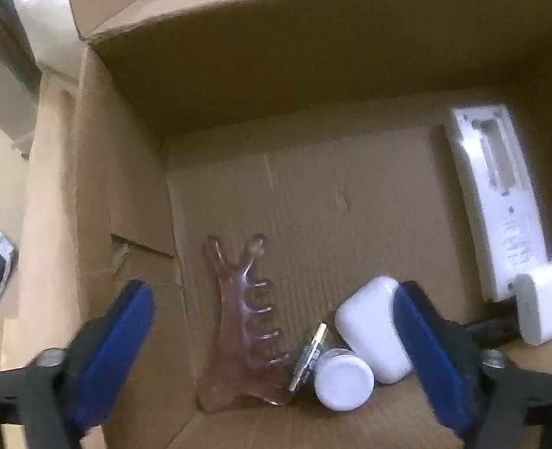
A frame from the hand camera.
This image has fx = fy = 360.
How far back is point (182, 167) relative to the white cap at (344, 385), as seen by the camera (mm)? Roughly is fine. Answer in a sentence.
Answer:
With the white cap at (344, 385) set to zero depth, point (182, 167) sits at 71 mm.
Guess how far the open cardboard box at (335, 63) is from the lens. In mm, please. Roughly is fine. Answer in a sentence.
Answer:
The depth of the open cardboard box at (335, 63) is 177 mm.
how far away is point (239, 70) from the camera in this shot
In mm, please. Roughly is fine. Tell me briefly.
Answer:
Looking through the camera, point (239, 70) is about 168 mm away.
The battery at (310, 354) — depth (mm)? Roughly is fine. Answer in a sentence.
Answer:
The camera sees the battery at (310, 354) at a depth of 186 mm.
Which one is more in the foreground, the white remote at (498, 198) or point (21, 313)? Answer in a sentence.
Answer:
Of the white remote at (498, 198) and point (21, 313), the one in front from the camera's view is the white remote at (498, 198).
